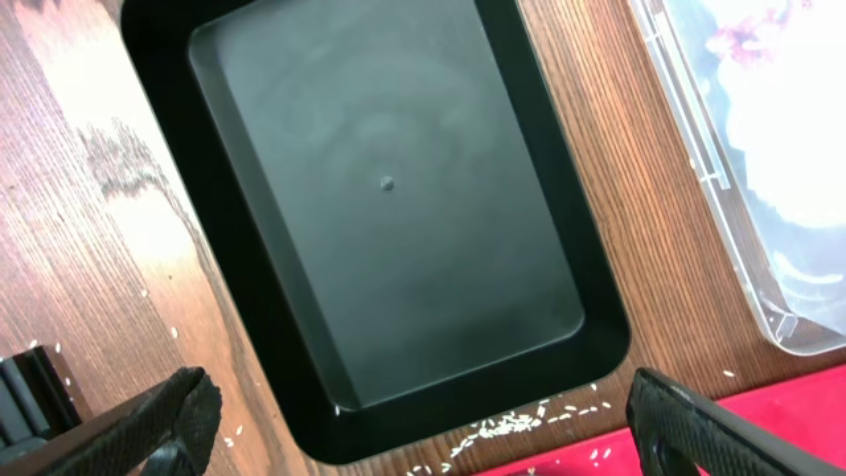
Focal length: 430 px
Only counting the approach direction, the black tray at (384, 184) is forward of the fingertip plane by 17.3 centimetres.
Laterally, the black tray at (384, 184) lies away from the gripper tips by 2.4 centimetres left.
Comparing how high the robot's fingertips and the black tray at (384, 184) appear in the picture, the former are lower.
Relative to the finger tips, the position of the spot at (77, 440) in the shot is lower.
